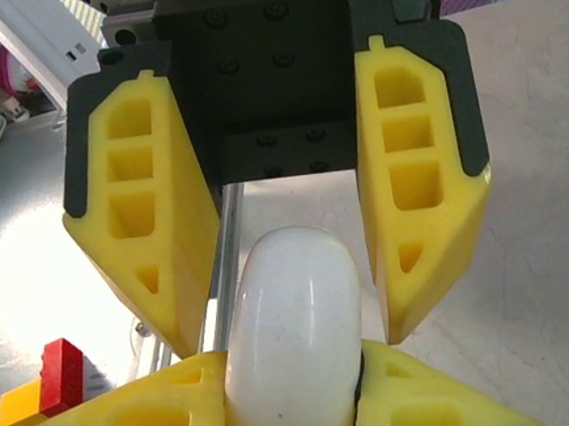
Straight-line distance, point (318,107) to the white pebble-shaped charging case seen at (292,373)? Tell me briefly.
Looks like 0.102 m.
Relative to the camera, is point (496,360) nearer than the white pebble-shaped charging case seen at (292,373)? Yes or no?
No
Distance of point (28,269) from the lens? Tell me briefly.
Its depth is about 0.582 m.
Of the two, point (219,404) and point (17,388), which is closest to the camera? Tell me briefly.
Point (219,404), I think.
